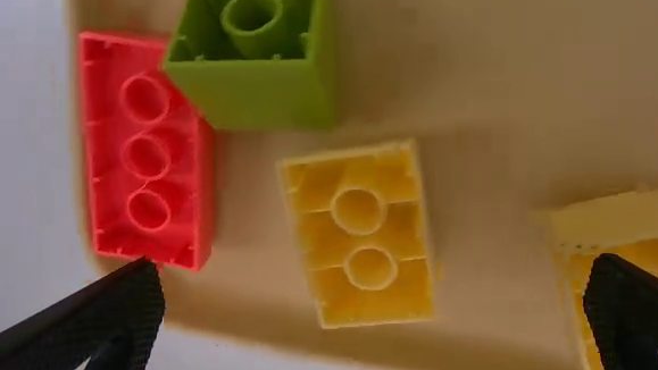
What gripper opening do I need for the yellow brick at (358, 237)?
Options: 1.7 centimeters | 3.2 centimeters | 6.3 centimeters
3.2 centimeters
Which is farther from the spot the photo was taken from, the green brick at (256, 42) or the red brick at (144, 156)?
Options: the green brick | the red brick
the red brick
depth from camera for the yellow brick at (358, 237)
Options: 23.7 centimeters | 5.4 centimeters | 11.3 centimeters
11.3 centimeters
